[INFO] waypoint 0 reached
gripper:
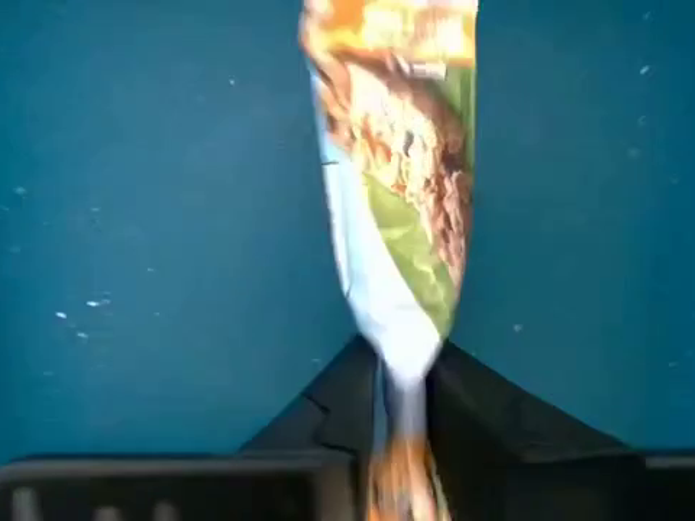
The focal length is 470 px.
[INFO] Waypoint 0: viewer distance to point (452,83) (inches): 3.3
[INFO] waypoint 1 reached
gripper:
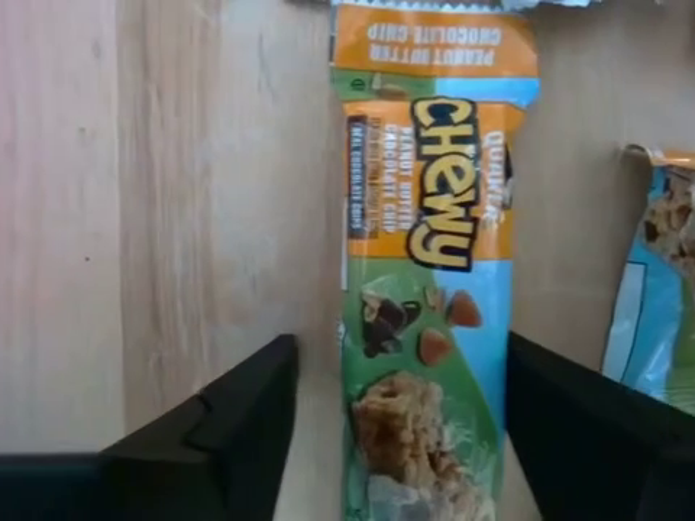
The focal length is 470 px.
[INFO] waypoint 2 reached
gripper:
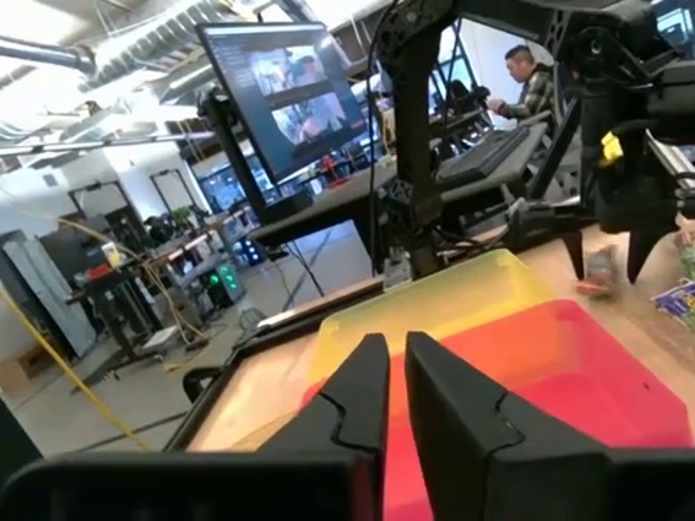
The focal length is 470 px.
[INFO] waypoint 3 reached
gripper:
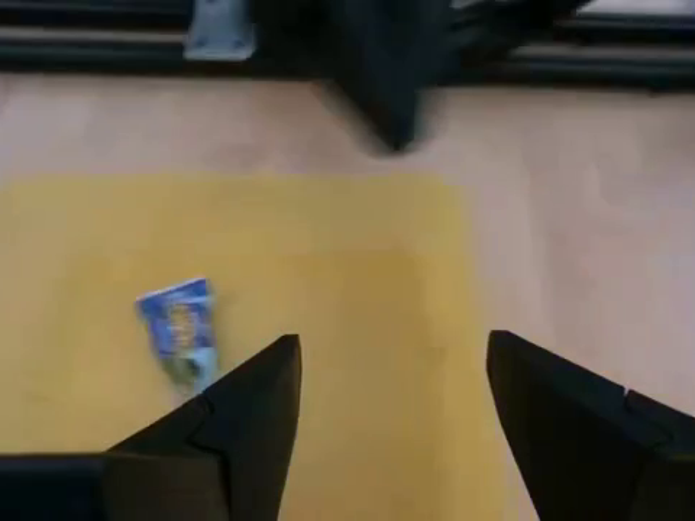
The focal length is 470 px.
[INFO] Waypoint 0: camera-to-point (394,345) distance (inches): 3.3
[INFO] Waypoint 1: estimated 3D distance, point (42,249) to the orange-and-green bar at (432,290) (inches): 3.0
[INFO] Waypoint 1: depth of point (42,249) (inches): 3.6
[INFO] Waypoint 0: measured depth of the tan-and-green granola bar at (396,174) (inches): 3.3
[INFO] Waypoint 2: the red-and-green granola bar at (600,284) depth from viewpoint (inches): 20.5
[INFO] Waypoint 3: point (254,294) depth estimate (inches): 10.4
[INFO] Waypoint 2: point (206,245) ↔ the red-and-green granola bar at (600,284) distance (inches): 184.9
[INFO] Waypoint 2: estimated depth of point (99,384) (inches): 175.5
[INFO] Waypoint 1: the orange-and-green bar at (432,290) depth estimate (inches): 3.0
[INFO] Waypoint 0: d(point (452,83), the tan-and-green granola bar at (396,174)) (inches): 0.8
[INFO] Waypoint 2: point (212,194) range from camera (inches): 205.9
